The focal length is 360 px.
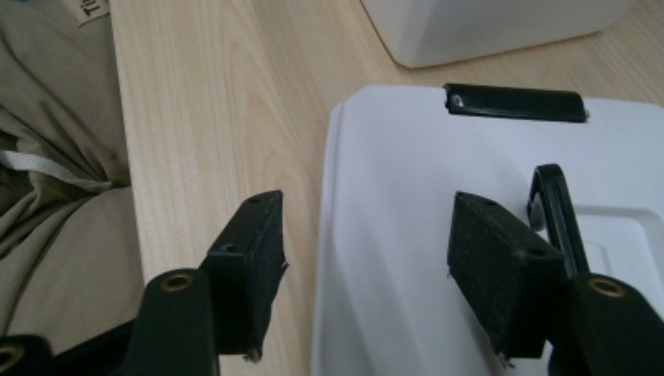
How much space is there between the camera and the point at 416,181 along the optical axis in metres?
0.15

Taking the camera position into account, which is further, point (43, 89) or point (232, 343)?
point (43, 89)

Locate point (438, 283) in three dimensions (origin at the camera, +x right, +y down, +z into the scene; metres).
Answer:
(0.041, 0.036, 0.136)

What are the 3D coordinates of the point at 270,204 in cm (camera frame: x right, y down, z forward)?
(-1.6, 0.4, 9.3)

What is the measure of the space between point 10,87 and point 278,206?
1.042ft

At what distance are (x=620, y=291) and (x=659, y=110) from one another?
167mm

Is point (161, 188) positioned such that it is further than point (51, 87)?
No

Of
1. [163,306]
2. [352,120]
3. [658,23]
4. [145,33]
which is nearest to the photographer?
[163,306]

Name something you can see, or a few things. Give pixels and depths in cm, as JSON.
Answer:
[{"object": "white lid", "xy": [444, 207], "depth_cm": 14.9}]

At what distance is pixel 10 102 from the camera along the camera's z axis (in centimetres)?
28.3

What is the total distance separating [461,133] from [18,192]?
1.029 feet

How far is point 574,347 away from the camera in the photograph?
0.06 m

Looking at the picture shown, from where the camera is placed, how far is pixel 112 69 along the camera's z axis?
0.31m

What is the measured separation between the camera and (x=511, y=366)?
0.10 meters

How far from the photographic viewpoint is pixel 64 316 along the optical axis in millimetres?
223

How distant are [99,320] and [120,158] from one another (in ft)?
0.51

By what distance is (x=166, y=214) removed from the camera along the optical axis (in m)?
0.17

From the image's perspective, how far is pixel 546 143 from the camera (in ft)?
0.54
